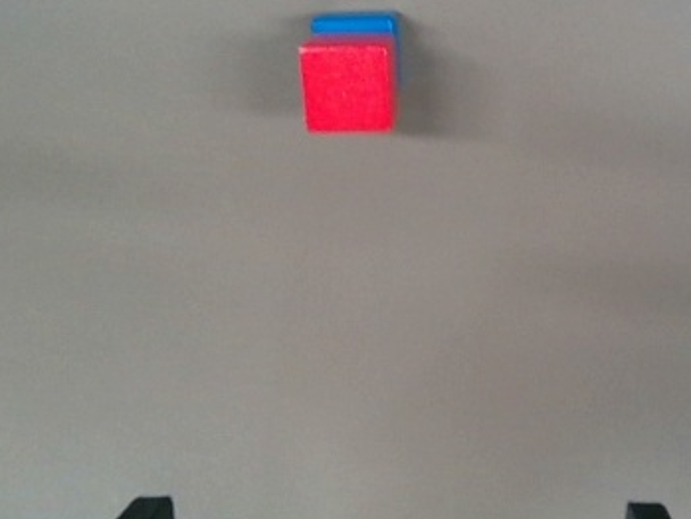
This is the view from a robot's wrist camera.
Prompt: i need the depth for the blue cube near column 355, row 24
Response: about 46.4 centimetres

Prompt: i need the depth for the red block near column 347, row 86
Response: about 43.0 centimetres

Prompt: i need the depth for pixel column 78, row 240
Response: about 59.6 centimetres

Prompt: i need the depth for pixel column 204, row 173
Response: about 56.3 centimetres

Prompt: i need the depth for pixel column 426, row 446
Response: about 63.4 centimetres

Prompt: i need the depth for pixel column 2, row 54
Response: about 54.7 centimetres

